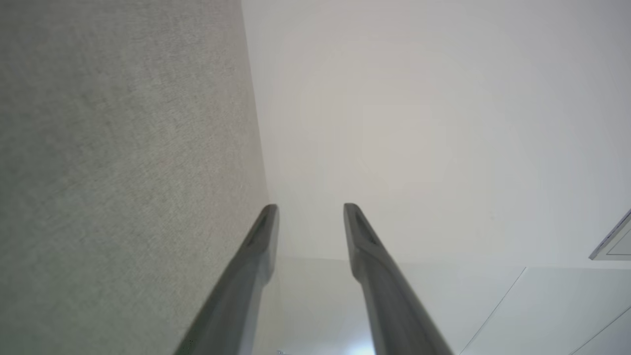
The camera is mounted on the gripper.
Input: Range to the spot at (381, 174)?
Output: about 0.646 m
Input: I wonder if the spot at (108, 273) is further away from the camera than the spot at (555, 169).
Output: no
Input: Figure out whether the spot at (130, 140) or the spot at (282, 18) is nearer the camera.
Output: the spot at (130, 140)
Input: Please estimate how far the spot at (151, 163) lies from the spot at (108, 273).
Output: about 0.072 m
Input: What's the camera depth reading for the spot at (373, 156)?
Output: about 0.623 m
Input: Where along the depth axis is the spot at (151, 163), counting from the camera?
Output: about 0.168 m
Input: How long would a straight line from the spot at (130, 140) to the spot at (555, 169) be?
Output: about 0.793 m
